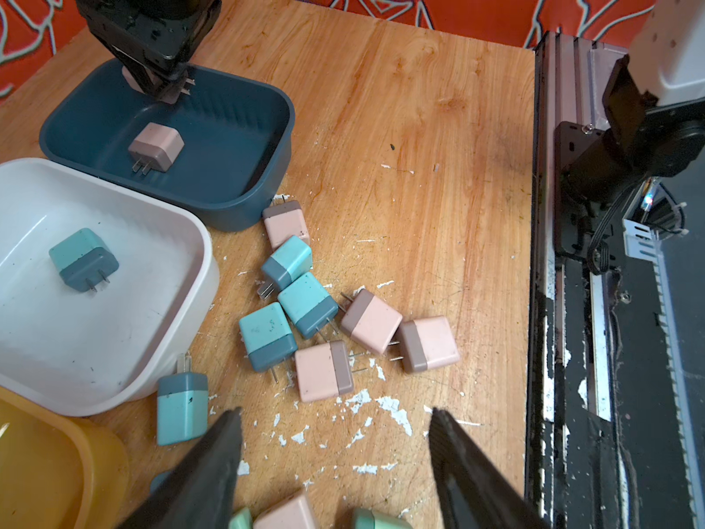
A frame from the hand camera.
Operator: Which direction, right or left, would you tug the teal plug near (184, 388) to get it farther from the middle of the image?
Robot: left
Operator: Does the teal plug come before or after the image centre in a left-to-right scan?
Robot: before
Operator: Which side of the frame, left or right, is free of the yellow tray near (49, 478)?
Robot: right
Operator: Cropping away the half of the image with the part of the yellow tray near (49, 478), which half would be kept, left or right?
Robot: right
